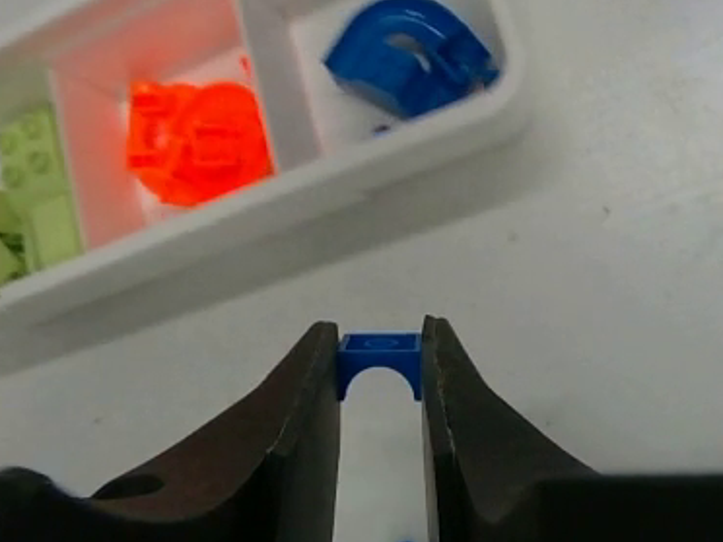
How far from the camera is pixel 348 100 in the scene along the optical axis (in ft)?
0.946

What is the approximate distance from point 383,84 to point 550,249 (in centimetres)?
8.0

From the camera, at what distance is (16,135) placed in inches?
13.24

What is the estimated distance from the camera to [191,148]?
28.5cm

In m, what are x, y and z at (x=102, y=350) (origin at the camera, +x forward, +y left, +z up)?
(0.339, 0.111, -0.034)

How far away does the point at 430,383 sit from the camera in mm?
109

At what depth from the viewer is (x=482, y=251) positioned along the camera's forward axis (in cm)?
26.9

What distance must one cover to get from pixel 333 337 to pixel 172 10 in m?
0.191

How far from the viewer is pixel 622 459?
24.7cm

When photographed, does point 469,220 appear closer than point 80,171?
Yes

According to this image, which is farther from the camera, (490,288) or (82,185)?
(82,185)

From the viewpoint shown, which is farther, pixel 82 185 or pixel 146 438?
pixel 146 438

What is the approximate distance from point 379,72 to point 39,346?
0.670 feet

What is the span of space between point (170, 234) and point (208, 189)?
5.1 centimetres

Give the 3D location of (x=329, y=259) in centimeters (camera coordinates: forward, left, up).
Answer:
(29.4, 1.2, 0.5)

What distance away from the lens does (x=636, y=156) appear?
0.247 metres

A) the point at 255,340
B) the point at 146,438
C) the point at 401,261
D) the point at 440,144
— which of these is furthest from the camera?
the point at 146,438

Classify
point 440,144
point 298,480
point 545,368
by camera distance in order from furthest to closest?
point 545,368, point 440,144, point 298,480

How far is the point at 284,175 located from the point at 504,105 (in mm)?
69

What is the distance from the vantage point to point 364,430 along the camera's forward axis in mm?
286

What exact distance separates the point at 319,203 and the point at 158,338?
0.106 meters

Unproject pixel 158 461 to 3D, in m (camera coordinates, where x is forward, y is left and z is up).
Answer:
(0.086, 0.022, -0.021)

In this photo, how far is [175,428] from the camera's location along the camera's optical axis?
32.1 cm
